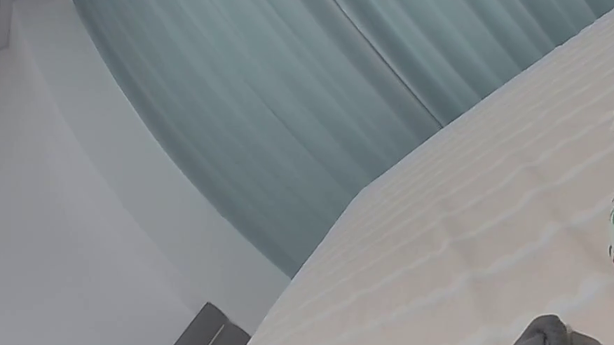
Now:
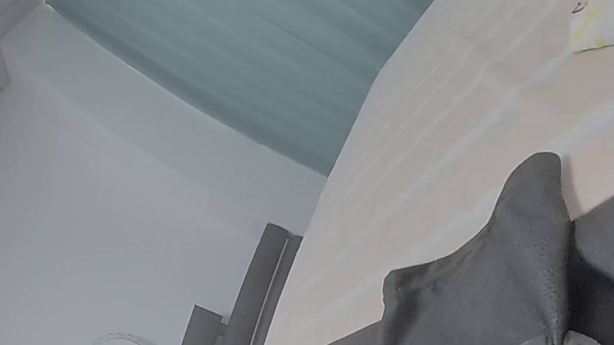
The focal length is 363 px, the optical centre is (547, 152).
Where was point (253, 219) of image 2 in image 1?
[196, 293]
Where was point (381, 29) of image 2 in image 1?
[375, 144]
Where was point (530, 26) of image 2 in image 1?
[551, 310]
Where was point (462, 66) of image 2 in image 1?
[454, 296]
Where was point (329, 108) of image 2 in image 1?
[303, 205]
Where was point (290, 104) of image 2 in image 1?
[265, 189]
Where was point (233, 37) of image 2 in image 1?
[227, 105]
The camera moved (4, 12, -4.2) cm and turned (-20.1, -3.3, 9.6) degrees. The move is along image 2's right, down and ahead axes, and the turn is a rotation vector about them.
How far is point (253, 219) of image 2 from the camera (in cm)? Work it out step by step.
Match in image 1: (196, 293)
Lens distortion: too large to triangulate
Depth ≈ 181.4 cm
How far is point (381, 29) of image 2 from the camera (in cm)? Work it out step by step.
Match in image 1: (375, 144)
Lens distortion: too large to triangulate
Depth ≈ 157.0 cm
